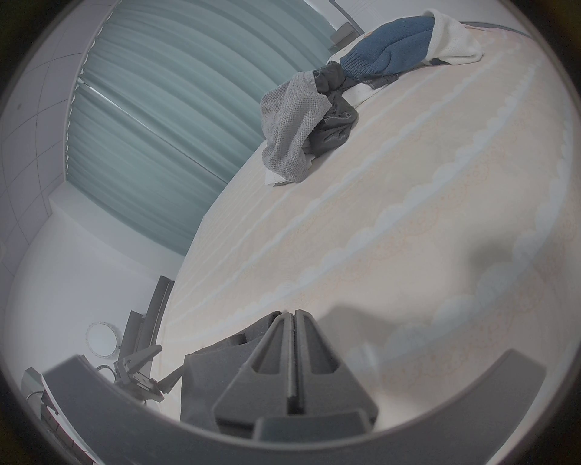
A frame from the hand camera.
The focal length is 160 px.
Where along the depth axis is pixel <312, 211>, counting from the camera?
(A) 39.2 cm
(B) 8.2 cm
(C) 3.8 cm
(D) 18.0 cm
Answer: D
Which sits closer to the camera, pixel <364, 200> or pixel <219, 255>, in this frame?
(A) pixel <219, 255>
(B) pixel <364, 200>
Answer: B
Estimate depth: pixel <412, 278>.
(A) 7.6 cm
(B) 14.8 cm
Answer: A
Between pixel <287, 106> and pixel <241, 143>, which is nearer the lens?
(A) pixel <241, 143>
(B) pixel <287, 106>
Answer: B
i need the depth for pixel <423, 289>
(A) 6.9 cm
(B) 12.6 cm
Answer: A
What's the spatial distance between pixel <423, 289> and pixel <287, 106>?
(A) 12.6 cm
(B) 52.2 cm
(C) 25.6 cm
Answer: C
